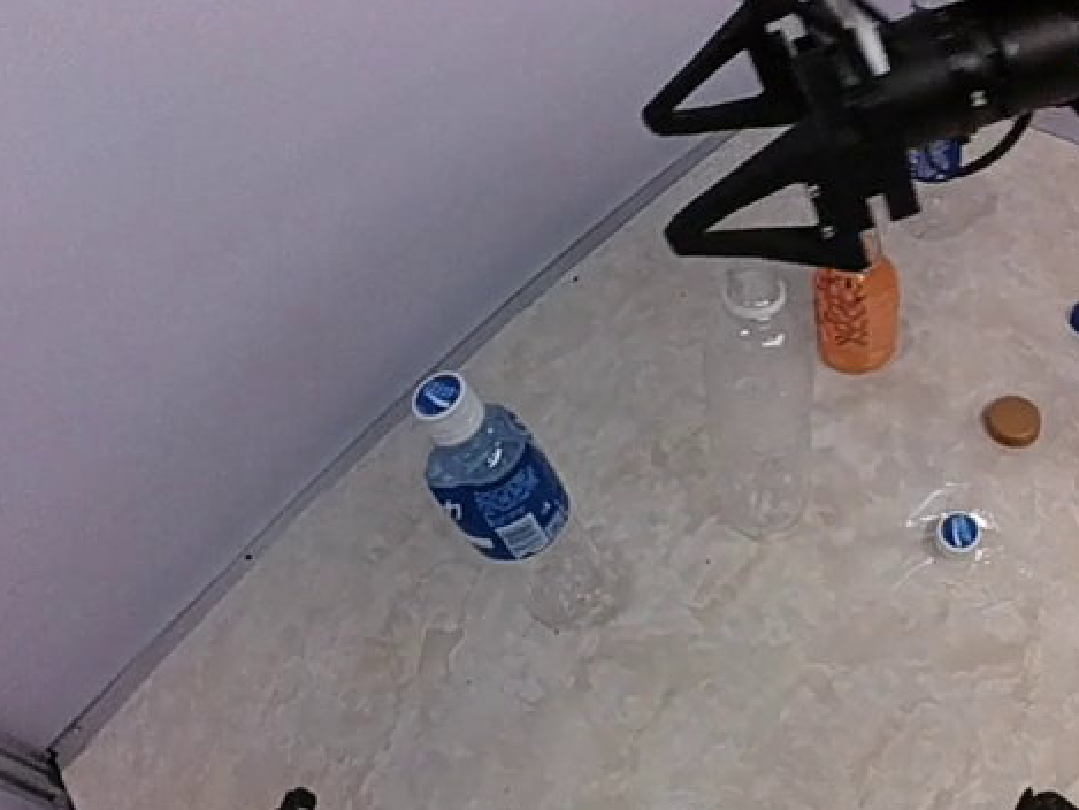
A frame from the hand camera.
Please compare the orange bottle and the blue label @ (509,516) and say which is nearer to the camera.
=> the blue label
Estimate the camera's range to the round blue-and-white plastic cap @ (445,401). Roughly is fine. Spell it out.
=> thirty-eight centimetres
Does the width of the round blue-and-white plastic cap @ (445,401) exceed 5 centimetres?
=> no
